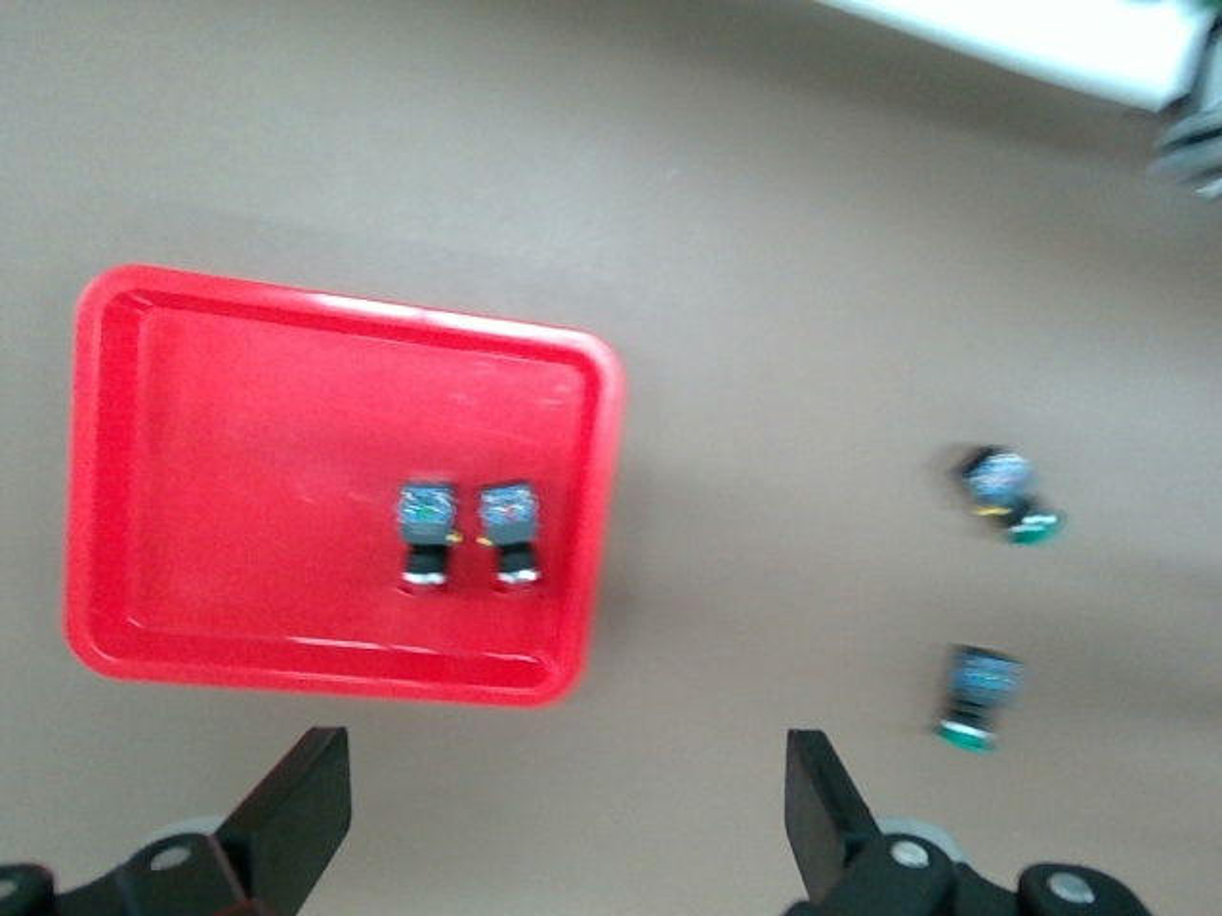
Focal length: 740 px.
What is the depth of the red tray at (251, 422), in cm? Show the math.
True size ≈ 33.4 cm
Edge pixels: (70, 468), (607, 506)
Size in the image = √((607 - 70)² + (506 - 468)²) = 538 px
Depth = focal length × true size / size in the image = 740 × 33.4 / 538 = 45.9 cm
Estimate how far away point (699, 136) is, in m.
0.501
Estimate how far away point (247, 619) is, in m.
0.506
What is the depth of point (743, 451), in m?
0.543
